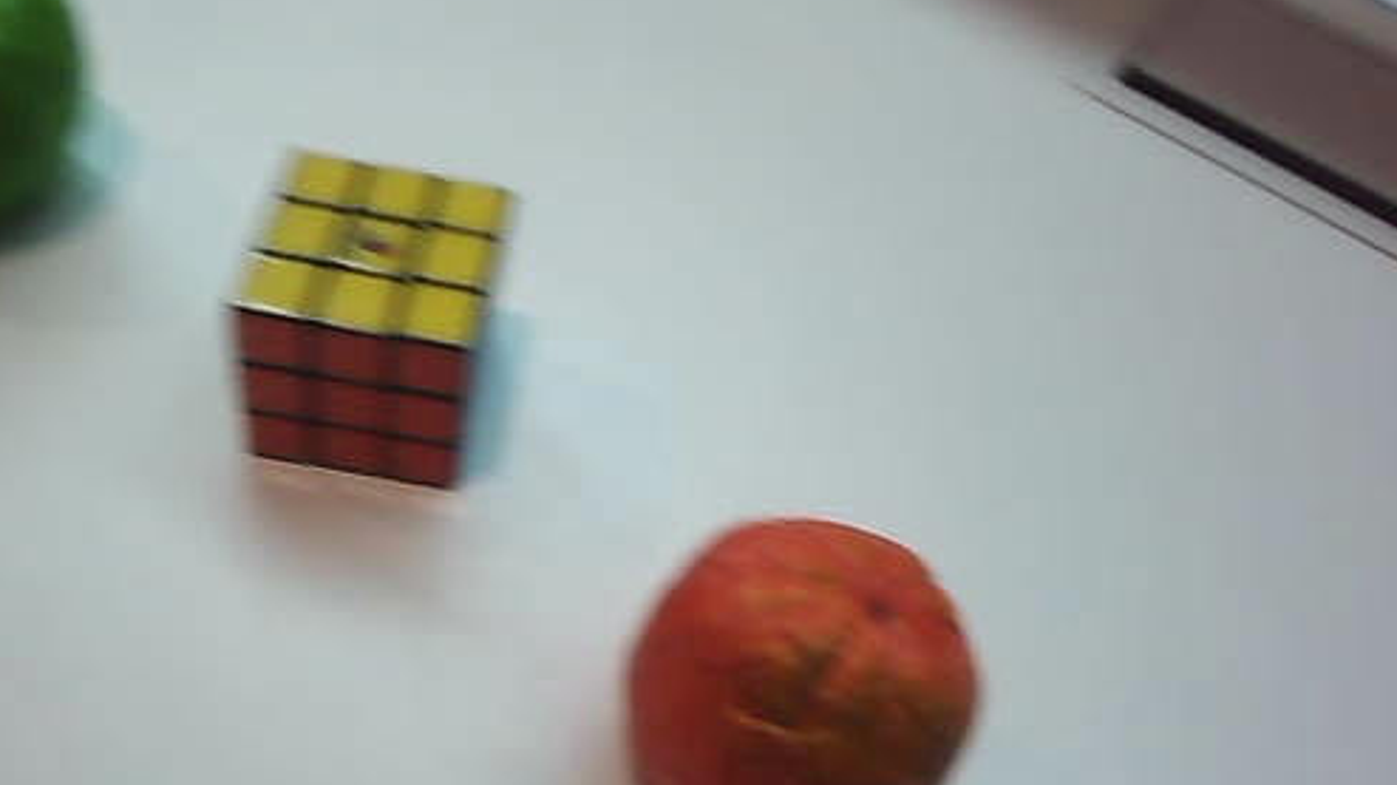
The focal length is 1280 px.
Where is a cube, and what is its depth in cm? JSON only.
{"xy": [361, 284], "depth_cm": 32.3}
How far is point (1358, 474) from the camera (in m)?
0.39
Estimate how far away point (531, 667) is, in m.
0.32
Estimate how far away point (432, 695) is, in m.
0.32
